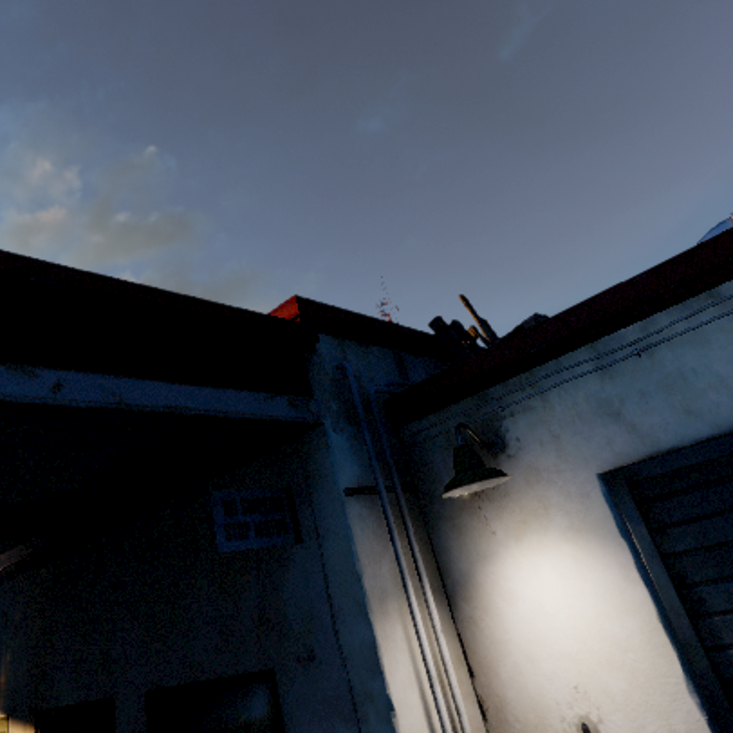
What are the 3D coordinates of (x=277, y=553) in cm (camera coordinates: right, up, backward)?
(-70, -139, -450)

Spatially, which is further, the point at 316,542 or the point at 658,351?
the point at 316,542

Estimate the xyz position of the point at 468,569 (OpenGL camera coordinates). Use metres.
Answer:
(0.71, -1.46, -4.53)

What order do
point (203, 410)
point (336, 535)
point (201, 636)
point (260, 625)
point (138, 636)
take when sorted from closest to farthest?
point (203, 410), point (336, 535), point (260, 625), point (201, 636), point (138, 636)

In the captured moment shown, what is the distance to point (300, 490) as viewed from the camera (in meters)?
4.42

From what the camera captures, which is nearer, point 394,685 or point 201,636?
point 394,685

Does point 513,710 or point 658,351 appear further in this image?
point 513,710

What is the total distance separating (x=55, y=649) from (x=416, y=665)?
4602 millimetres

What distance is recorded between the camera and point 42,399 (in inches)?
108

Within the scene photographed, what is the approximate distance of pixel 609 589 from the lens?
395 centimetres

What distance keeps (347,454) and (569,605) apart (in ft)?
5.62

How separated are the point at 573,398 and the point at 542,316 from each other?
685 millimetres

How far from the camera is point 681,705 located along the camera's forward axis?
12.1ft

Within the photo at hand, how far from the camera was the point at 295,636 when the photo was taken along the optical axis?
14.1ft

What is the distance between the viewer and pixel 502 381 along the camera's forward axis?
14.7 feet

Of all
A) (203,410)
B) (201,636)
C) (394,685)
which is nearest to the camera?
(203,410)

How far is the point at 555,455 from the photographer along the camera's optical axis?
166 inches

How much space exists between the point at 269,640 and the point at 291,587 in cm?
44

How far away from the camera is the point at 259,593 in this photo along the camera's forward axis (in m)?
4.57

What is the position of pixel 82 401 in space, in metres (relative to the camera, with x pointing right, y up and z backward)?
(-1.49, -0.18, -2.91)

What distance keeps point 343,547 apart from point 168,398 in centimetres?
163

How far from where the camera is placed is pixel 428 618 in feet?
14.3

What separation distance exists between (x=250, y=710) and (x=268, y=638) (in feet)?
1.93
